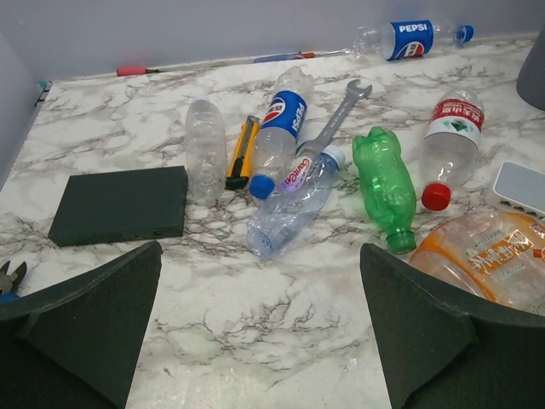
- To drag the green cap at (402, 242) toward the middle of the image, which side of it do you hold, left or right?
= left
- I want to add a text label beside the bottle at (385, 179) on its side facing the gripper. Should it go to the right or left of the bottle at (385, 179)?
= left
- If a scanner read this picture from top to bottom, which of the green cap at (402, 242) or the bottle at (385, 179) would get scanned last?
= the green cap
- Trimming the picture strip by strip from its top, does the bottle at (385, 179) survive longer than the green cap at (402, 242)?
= no
